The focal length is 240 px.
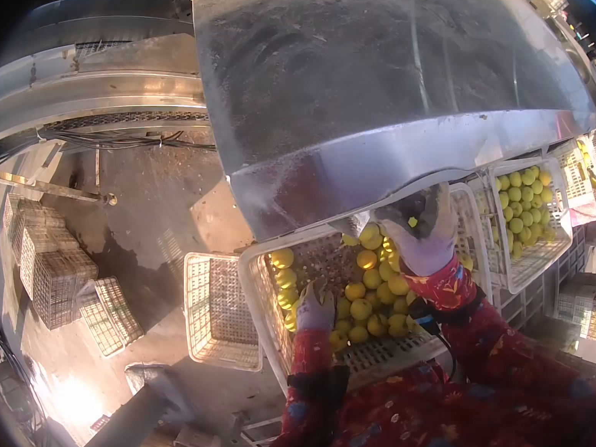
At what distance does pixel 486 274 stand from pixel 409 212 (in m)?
0.36

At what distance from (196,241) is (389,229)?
1375 mm

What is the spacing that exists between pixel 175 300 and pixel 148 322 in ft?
1.38

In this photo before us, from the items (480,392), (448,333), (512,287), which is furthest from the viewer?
(512,287)

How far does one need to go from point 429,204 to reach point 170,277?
1.63 meters

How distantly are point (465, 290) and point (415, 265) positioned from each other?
0.09m

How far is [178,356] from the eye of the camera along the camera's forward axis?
1414 millimetres

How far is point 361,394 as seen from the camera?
0.35 metres

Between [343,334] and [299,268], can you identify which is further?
[299,268]

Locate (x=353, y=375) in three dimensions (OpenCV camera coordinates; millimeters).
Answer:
(117, 334, 431)

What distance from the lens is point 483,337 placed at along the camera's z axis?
0.747ft

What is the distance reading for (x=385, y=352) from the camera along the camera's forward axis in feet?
1.55

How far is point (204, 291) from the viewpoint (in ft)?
3.75

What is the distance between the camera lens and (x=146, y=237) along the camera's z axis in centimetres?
146.3

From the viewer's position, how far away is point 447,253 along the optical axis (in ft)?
0.72

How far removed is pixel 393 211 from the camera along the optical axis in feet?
0.74

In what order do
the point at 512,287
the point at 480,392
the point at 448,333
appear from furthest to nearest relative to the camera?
the point at 512,287
the point at 448,333
the point at 480,392

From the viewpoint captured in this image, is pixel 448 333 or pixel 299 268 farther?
pixel 299 268

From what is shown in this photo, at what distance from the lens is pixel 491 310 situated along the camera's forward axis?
0.23 meters

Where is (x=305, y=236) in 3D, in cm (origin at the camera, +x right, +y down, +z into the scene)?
(1.3, 2.3, 39.9)

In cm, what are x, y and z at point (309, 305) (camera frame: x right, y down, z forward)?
(2.0, 14.3, 39.5)

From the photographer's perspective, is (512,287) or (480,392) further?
(512,287)

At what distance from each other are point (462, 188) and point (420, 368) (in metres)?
0.41
